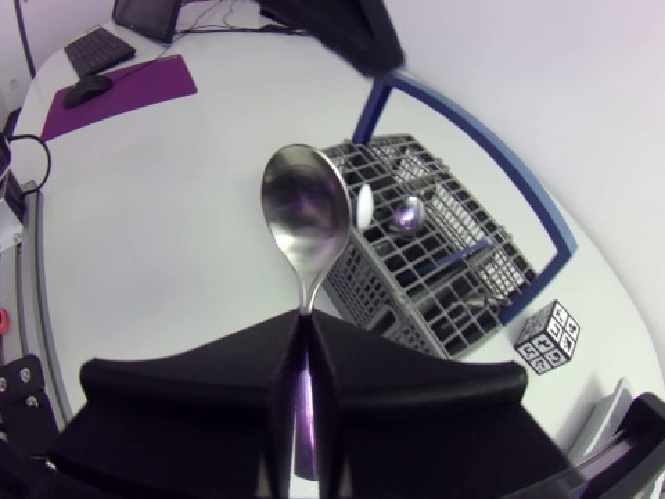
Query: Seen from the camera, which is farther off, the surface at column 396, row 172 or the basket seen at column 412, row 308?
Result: The surface at column 396, row 172 is the farther one.
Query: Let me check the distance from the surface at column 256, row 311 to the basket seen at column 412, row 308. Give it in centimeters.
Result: Roughly 16.9cm in a straight line.
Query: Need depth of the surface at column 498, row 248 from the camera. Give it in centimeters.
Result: 26.9cm or so.
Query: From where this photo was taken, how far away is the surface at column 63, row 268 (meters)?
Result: Looks like 0.282m.
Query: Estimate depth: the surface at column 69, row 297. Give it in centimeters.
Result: It's 26.7cm away.
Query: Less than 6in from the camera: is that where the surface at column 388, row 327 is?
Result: no
